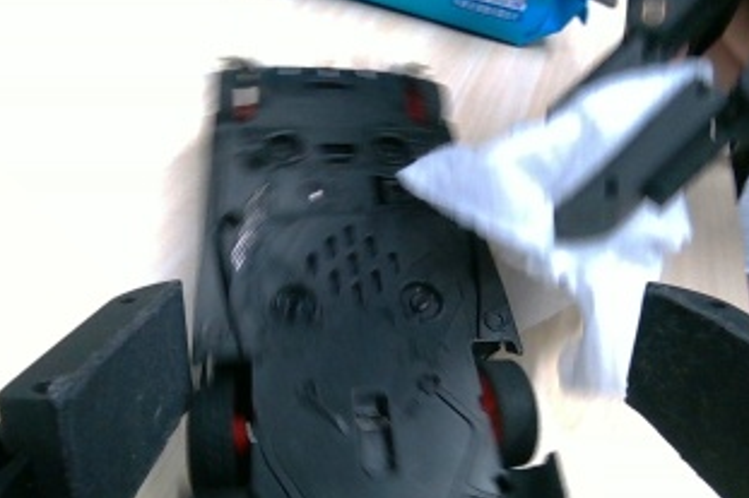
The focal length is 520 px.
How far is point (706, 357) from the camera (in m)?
0.075
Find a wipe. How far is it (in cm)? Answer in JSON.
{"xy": [497, 184], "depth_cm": 10.0}
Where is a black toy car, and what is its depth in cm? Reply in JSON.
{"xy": [362, 439], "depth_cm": 8.4}
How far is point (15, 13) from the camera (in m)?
0.187
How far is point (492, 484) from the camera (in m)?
0.083
